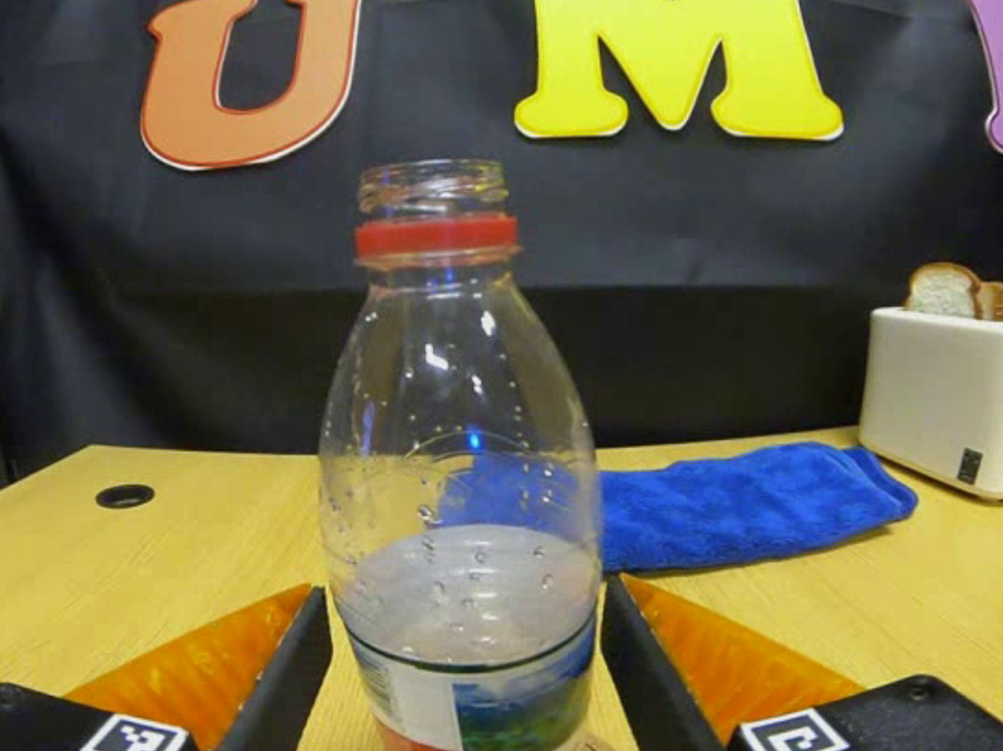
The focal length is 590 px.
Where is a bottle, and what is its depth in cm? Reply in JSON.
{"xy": [458, 511], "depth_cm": 9.8}
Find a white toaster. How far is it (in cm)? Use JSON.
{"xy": [968, 376], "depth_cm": 33.8}
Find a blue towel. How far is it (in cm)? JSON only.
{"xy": [780, 502], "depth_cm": 33.8}
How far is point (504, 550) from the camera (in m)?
0.099
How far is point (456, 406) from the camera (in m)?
0.098
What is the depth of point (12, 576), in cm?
25.9
